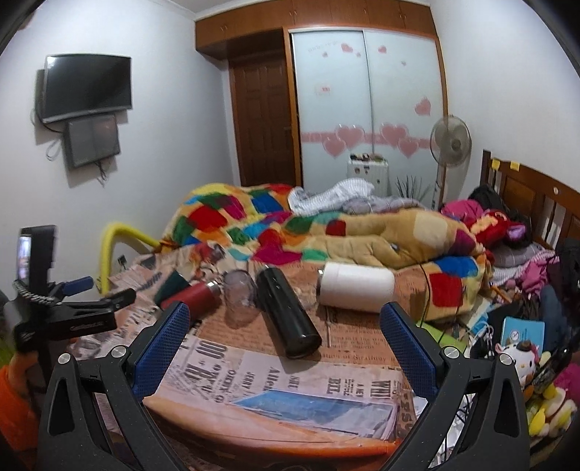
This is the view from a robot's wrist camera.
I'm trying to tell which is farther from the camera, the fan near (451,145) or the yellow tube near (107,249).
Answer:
The fan lies farther out.
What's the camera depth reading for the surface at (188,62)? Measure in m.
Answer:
It's roughly 1.7 meters from the lens.
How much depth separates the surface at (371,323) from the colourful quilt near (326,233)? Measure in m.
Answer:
Looks like 0.5 meters.
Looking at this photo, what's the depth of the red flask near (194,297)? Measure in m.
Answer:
Around 0.4 meters.
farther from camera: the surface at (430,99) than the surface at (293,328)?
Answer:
Yes
